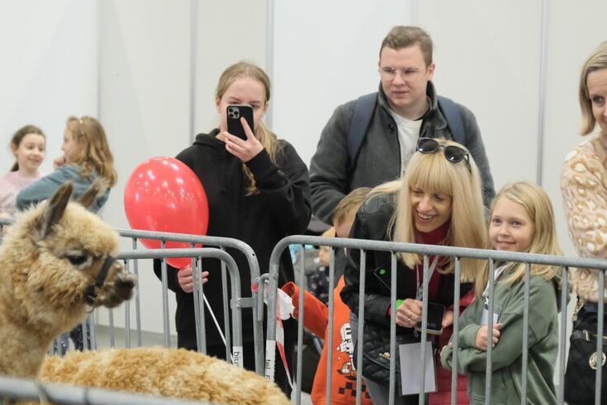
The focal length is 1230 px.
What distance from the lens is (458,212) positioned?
4.03 metres

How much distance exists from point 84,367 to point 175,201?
1.70 metres

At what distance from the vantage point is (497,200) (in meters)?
3.97

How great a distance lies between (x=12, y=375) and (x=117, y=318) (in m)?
6.92

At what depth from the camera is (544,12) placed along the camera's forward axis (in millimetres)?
7280

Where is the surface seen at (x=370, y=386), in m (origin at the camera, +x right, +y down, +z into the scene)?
(0.22, 0.60, 3.98)

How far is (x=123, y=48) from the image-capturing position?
889 cm

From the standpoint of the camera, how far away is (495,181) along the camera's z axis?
7.52 meters

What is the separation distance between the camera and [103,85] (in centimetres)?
904

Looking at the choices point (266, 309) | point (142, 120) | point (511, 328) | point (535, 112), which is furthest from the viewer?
point (142, 120)

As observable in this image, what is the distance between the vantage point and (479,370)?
3.73m

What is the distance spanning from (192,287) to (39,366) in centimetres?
170

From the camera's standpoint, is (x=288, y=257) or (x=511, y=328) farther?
(x=288, y=257)

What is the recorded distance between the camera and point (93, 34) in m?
8.99

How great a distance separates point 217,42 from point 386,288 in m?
4.70

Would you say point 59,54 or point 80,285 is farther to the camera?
point 59,54

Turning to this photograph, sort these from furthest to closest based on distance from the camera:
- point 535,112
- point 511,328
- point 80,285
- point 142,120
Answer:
point 142,120 > point 535,112 > point 511,328 > point 80,285

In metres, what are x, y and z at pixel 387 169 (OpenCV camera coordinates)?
(0.34, -0.13, 4.94)

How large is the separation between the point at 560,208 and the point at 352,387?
3516mm

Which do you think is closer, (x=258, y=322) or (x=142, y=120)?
(x=258, y=322)

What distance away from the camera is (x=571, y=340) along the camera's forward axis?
141 inches

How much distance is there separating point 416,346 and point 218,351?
84 centimetres

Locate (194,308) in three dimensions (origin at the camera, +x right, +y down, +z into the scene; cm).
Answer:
(-38, 37, 429)
